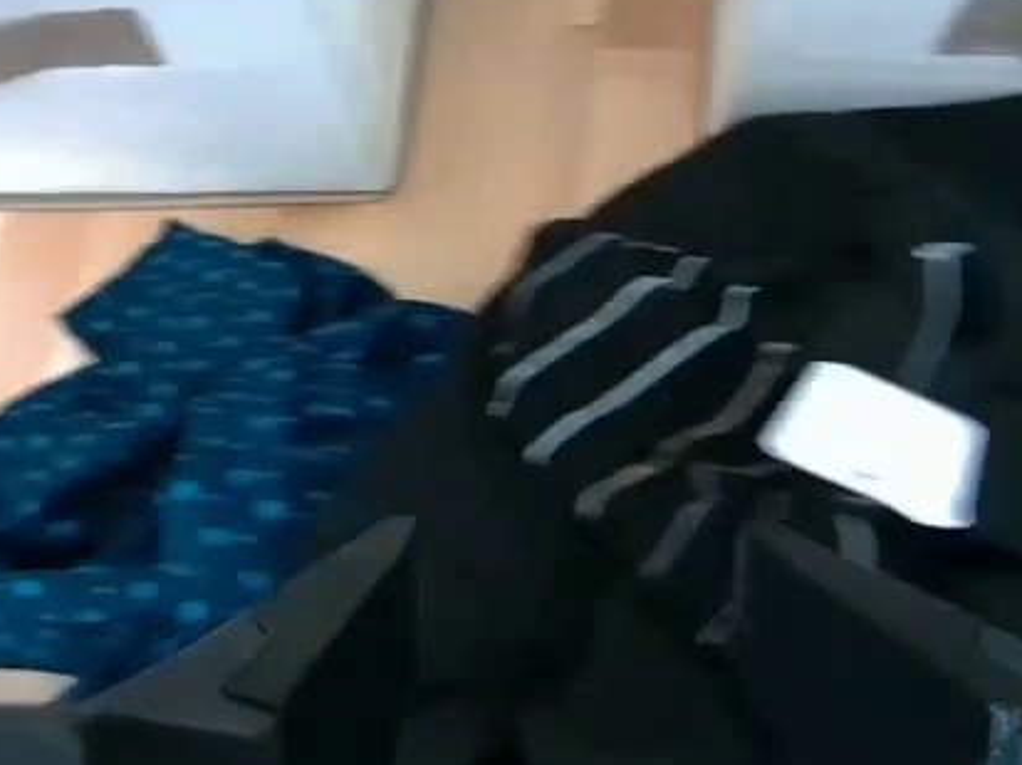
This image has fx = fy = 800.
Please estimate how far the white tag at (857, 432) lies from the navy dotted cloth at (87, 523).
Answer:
Around 0.22 metres.
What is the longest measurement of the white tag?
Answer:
Around 0.04 metres.
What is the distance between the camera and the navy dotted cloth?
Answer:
Around 0.25 metres.
